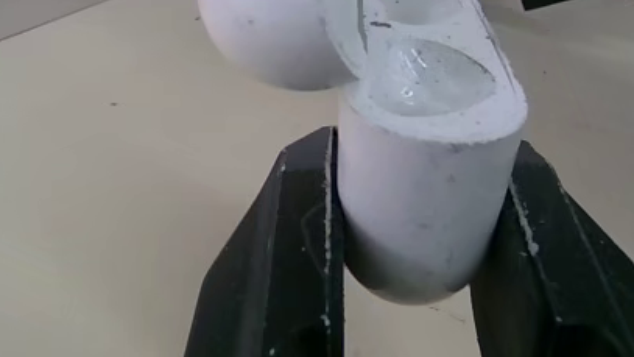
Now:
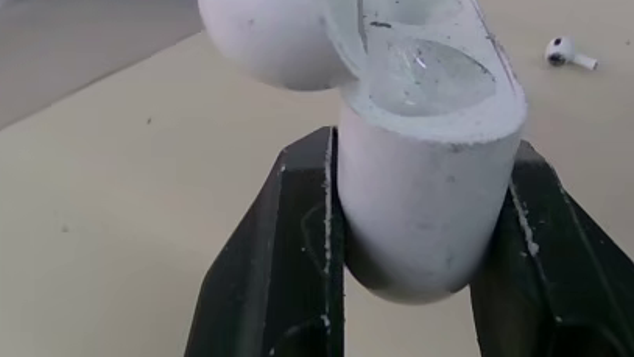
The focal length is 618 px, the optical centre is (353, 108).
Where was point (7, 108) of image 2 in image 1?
[60, 1]
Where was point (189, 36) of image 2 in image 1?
out of view
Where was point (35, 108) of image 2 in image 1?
[87, 3]
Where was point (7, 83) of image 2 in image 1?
out of view
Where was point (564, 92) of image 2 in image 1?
[618, 13]
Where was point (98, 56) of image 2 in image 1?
out of view
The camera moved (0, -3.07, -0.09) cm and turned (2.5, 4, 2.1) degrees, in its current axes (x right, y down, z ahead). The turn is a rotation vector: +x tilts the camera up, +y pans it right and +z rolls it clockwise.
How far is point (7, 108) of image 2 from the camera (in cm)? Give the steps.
Match in image 1: (60, 1)
Lens distortion: small
With the camera's turn undone = (60, 1) rotated by (-2.5, -4, -2.1) degrees = (4, 37)
Disparity in y = 37 - 108 = -71 px
Pixels from centre = 37 - 108 = -71 px
Depth = (focal length * move down - pixels from centre * move ahead) / disparity = (618 * (-3.07) - (-71) * (-0.09)) / (-71) = (-1897.26 - 6.39) / (-71) = -1903.65 / (-71) = 26.8 cm
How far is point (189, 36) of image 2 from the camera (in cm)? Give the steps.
Match in image 1: out of view, so can't triangulate
Depth ~ 34.7 cm
